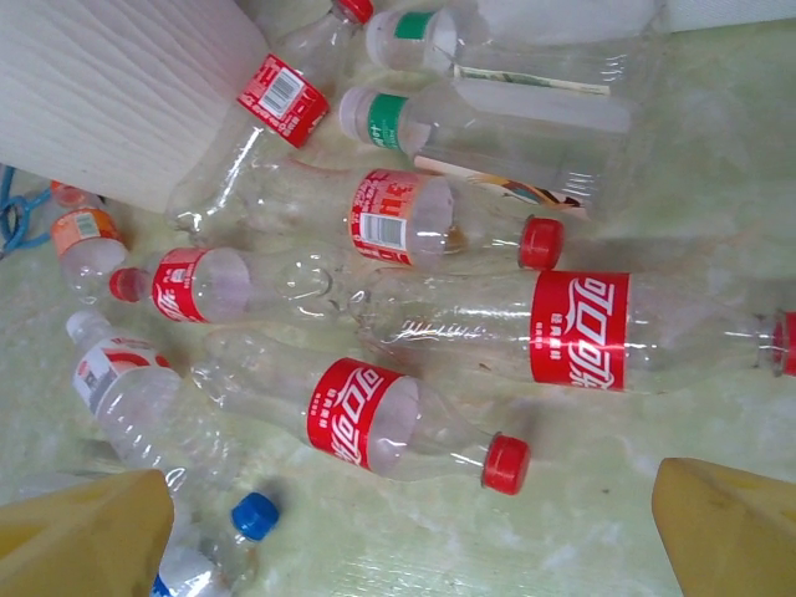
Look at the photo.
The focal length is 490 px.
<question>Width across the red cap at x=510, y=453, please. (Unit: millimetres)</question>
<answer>21 millimetres</answer>
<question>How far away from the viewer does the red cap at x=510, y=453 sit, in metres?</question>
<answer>0.259 metres</answer>
